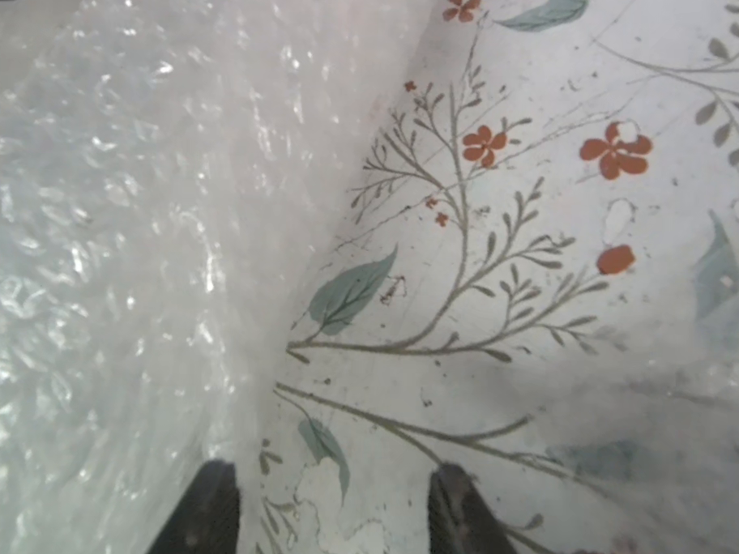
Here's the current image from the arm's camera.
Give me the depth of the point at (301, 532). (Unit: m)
About 0.155 m
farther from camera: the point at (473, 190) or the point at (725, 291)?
The point at (473, 190)
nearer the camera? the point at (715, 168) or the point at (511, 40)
The point at (715, 168)
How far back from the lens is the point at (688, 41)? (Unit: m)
About 0.156 m
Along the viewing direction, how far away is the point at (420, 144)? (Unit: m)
About 0.171 m
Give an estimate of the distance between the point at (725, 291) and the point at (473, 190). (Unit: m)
About 0.066 m
